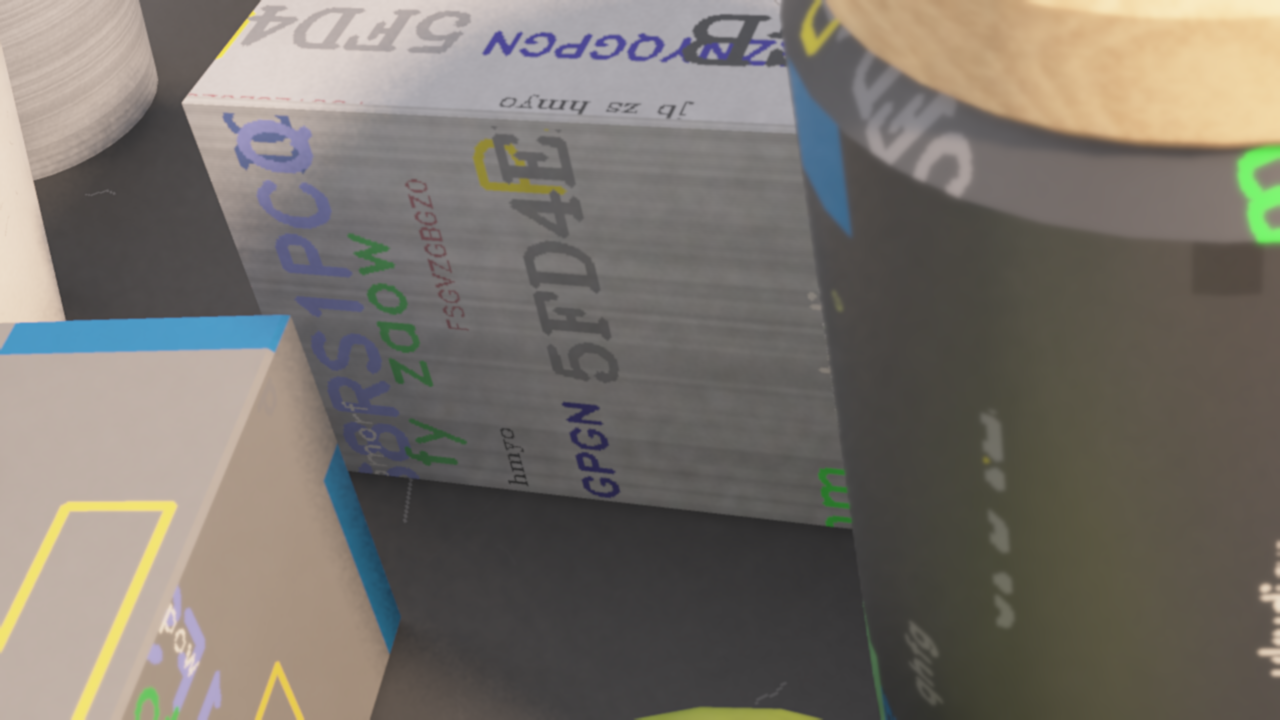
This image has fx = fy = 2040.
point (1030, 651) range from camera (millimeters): 199
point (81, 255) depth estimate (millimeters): 405
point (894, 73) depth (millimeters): 172
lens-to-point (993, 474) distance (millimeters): 185
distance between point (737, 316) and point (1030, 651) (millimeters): 102
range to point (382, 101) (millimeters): 287
